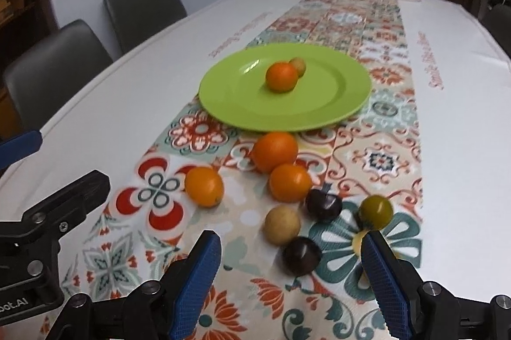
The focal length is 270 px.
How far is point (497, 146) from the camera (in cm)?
26.5
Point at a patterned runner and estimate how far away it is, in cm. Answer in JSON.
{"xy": [375, 167], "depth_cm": 24.8}
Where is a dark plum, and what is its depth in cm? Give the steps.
Position in the image: (301, 255)
Edge pixels: (285, 270), (316, 243)
Size in pixels = √((316 - 285)² + (270 - 243)²) = 41 px
Physical size ≈ 2.8 cm
Depth = focal length × physical size / size in pixels = 270 × 2.8 / 41 = 18.4 cm
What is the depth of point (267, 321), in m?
0.158
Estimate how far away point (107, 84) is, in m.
0.407
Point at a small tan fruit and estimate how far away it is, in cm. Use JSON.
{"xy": [298, 65], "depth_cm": 33.9}
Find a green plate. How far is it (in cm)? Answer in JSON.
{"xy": [244, 106], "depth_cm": 31.0}
